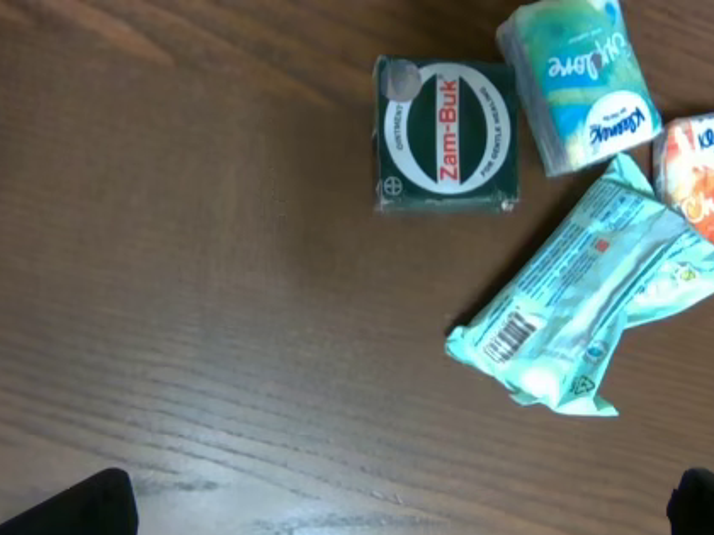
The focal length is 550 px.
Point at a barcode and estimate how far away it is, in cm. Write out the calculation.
Position in the image: (519, 328)
Edges: (494, 361), (524, 320)
Apparent span = √((524 − 494)² + (361 − 320)²) = 51 px
Real span ≈ 2.3 cm
Distance = focal length × real span / apparent span = 550 × 2.3 / 51 = 24.8 cm
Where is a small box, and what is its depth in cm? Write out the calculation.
Position in the image: (447, 101)
Edges: (446, 61), (446, 211)
Apparent span = 211 − 61 = 150 px
Real span ≈ 6.4 cm
Distance = focal length × real span / apparent span = 550 × 6.4 / 150 = 23.5 cm
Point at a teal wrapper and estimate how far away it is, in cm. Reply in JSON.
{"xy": [624, 269], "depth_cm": 24.1}
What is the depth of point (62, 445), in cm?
24.3
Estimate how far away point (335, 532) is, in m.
0.262
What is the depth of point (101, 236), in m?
0.243
